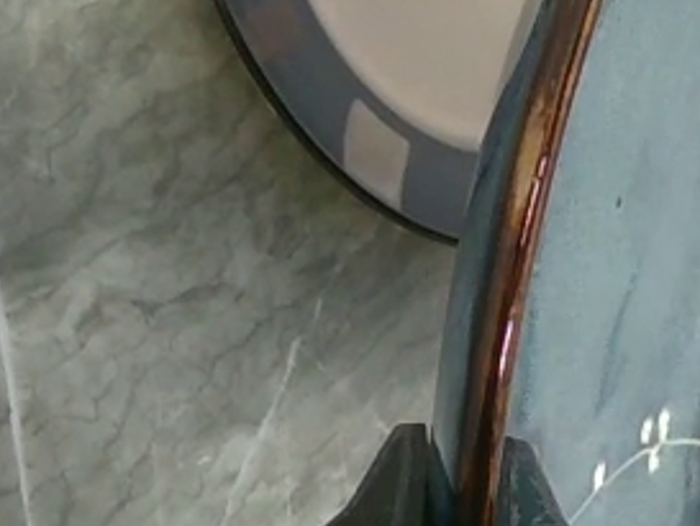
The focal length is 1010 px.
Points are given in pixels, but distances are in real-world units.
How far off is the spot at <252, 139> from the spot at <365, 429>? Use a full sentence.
The distance separating the spot at <365, 429> and the spot at <252, 139> is roughly 9.8 centimetres.
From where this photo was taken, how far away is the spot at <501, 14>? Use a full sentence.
The spot at <501, 14> lies at roughly 33.7 centimetres from the camera.
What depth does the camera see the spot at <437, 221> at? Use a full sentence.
The depth of the spot at <437, 221> is 29.9 centimetres.
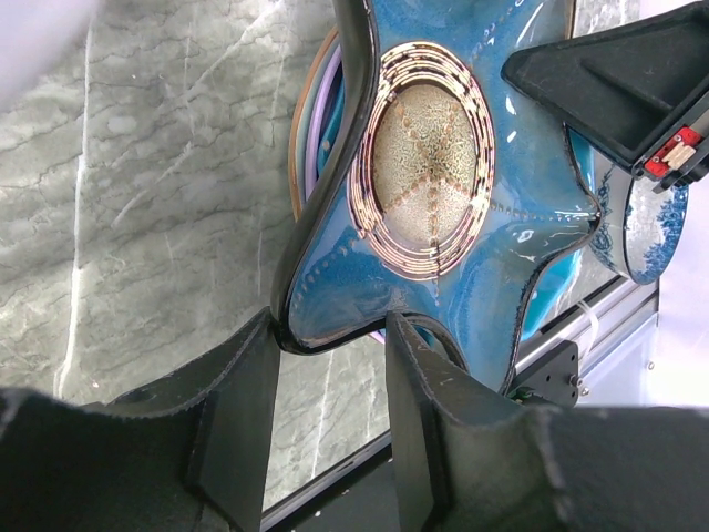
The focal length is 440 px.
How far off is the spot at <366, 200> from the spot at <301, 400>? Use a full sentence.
The distance separating the spot at <301, 400> and the spot at <366, 200> is roughly 12.2 centimetres.
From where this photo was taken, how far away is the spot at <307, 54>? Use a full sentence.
The spot at <307, 54> lies at roughly 20.8 centimetres from the camera.
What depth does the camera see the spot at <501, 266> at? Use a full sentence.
The depth of the spot at <501, 266> is 23.0 centimetres.
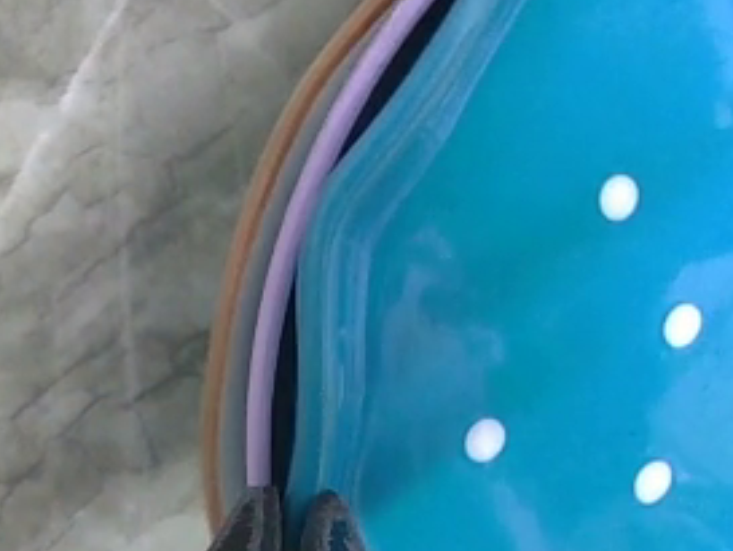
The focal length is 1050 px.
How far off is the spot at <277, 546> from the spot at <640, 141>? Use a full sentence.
The distance separating the spot at <640, 141> and the spot at <277, 546> is roughly 9.6 centimetres.
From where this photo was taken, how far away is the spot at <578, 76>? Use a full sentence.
The spot at <578, 76> lies at roughly 16.9 centimetres from the camera.
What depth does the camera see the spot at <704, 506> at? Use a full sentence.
The depth of the spot at <704, 506> is 20.1 centimetres.
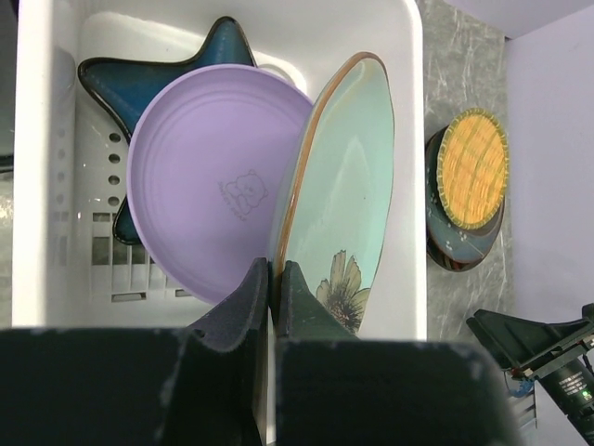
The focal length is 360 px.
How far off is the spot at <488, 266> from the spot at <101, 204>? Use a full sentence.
The distance separating the spot at <101, 204> and the spot at <488, 266> is roughly 64.1 centimetres.
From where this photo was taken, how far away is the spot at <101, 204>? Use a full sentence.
The spot at <101, 204> lies at roughly 31.0 centimetres from the camera.
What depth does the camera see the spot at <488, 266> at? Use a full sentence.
The depth of the spot at <488, 266> is 66.7 centimetres.
